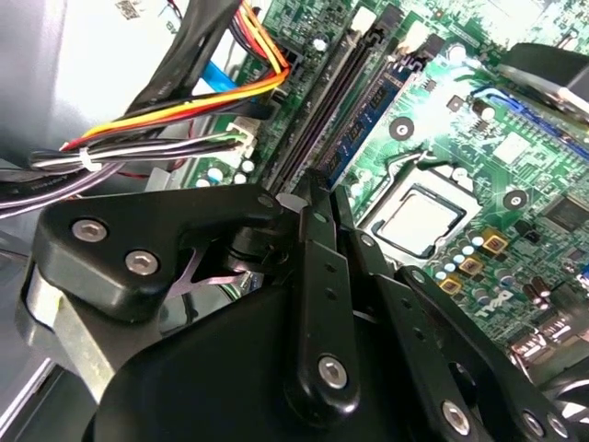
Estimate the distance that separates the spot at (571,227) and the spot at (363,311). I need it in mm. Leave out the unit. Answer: 163
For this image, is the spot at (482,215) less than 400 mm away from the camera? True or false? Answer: true
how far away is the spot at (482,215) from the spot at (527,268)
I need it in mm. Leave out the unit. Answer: 51
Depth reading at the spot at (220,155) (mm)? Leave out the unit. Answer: 159
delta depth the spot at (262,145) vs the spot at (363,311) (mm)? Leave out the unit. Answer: 81
